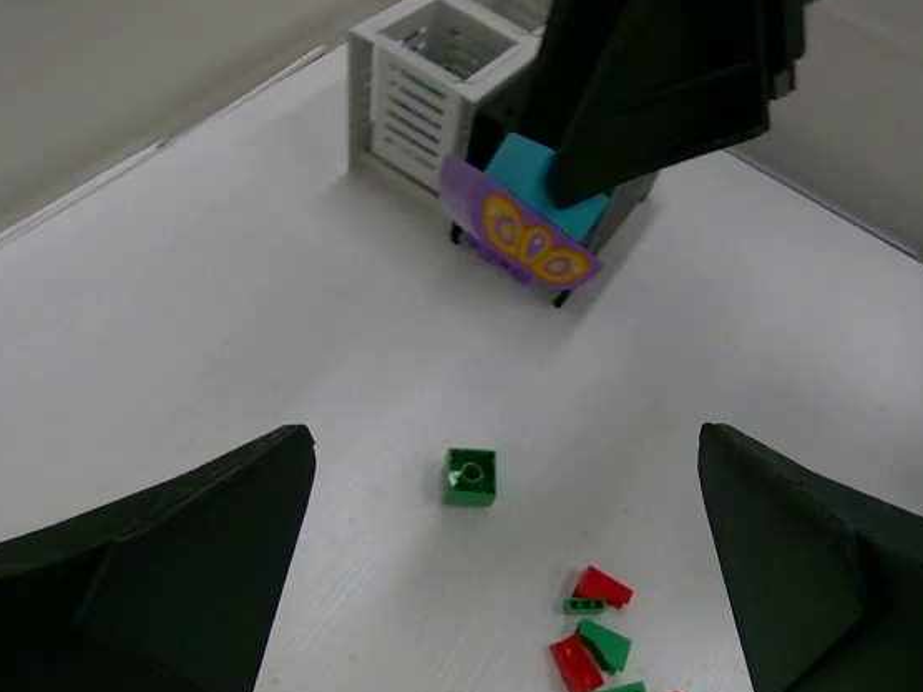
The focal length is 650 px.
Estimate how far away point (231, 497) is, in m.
0.111
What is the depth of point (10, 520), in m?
0.354
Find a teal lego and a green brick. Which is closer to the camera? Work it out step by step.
Teal lego: pixel (518, 166), depth ≈ 22.4 cm
Green brick: pixel (608, 644), depth ≈ 38.1 cm
Comparison: 22.4 < 38.1
Answer: teal lego
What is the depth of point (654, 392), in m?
0.504
